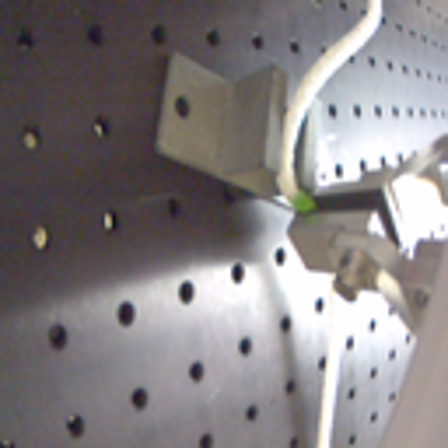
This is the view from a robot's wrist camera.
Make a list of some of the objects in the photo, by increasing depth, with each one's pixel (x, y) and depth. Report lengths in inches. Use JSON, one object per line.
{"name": "white cable", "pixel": [337, 54], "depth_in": 4.9}
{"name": "perforated metal pegboard", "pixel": [145, 299], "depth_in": 5.0}
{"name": "grey metal bracket", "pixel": [218, 127], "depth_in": 5.5}

